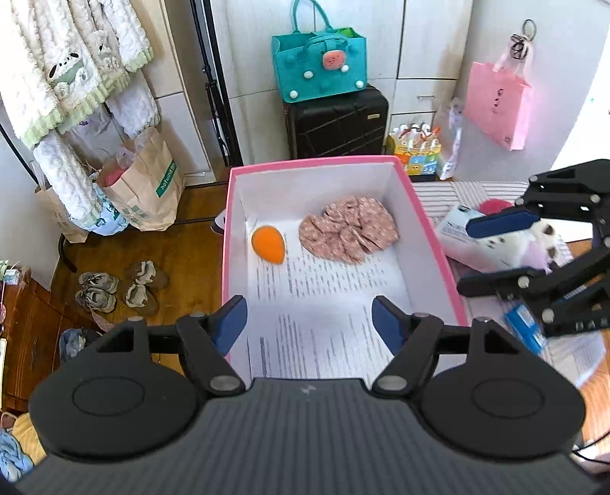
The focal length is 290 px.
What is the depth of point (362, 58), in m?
0.77
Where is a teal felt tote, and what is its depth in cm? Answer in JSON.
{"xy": [318, 65], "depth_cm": 75.3}
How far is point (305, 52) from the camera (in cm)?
70.9
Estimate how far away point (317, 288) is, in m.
0.34
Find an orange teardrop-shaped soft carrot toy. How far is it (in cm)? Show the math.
Pixel: (269, 244)
Opposite edges: (268, 225), (268, 262)
Span in the image = 262 - 225 = 37 px
Actual span ~ 4.6 cm
Distance from the camera = focal length * actual span / span in the image = 290 * 4.6 / 37 = 36.1 cm
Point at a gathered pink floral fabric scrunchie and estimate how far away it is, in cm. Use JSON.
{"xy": [349, 229], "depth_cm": 35.8}
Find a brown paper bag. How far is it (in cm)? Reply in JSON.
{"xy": [153, 187], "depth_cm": 91.8}
